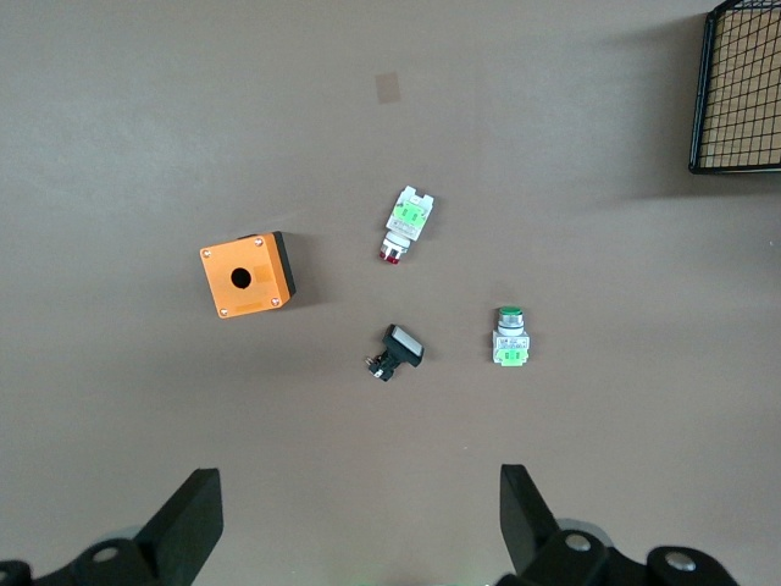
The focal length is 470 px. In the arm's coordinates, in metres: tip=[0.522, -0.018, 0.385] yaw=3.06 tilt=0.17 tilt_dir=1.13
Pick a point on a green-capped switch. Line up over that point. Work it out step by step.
Green-capped switch: at (510, 337)
Where the gripper would land: (404, 269)
Offset right in the picture ≈ 0.119 m
Offset up in the picture ≈ -0.075 m
Picture right, in the arm's axes = (cos(yaw), sin(yaw)) = (cos(3.06), sin(3.06)) = (-0.997, 0.082)
Picture up, in the arm's axes = (-sin(yaw), cos(yaw)) = (-0.082, -0.997)
Move = offset right · picture right + offset up · picture up = 0.119 · (-0.997, 0.082) + (-0.075) · (-0.082, -0.997) = (-0.112, 0.085) m
Goal = tip + move = (0.522, -0.018) + (-0.112, 0.085) = (0.410, 0.067) m
Length of the move = √((-0.112)² + 0.085²) = 0.141 m
Already lined up (within 0.02 m)? 0.141 ≥ 0.02, so no
